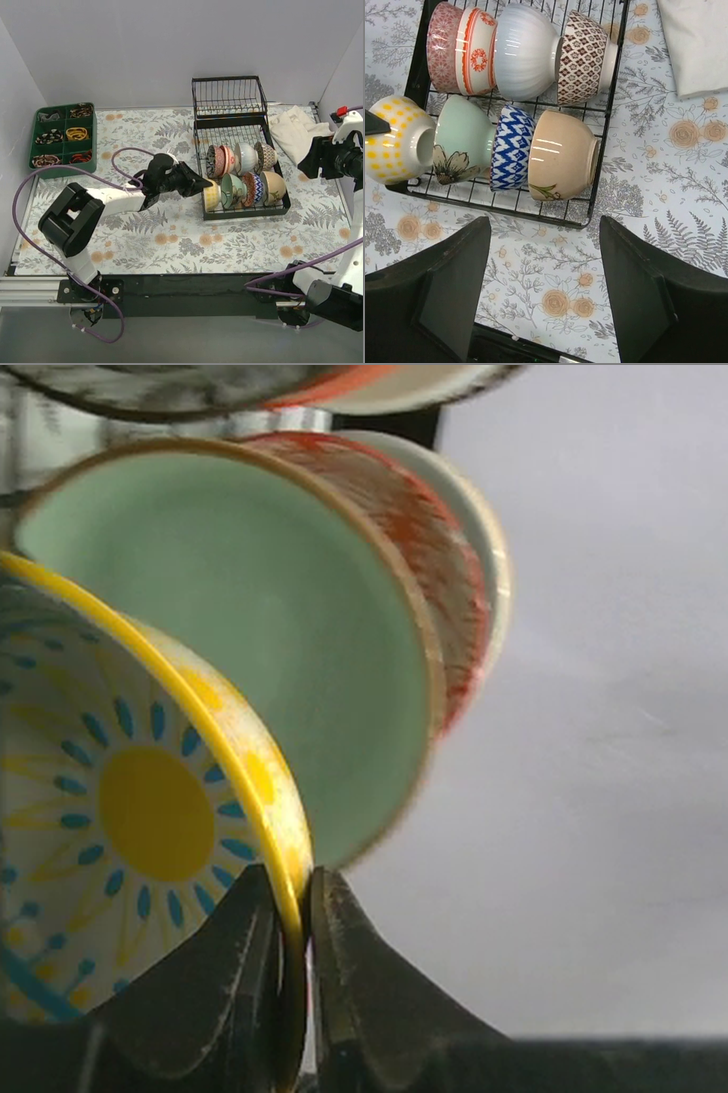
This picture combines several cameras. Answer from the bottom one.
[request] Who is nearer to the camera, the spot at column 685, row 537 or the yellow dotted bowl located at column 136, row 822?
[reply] The yellow dotted bowl located at column 136, row 822.
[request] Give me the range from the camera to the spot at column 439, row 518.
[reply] ~25.1 cm.
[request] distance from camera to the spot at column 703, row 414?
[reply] ~56.1 cm.
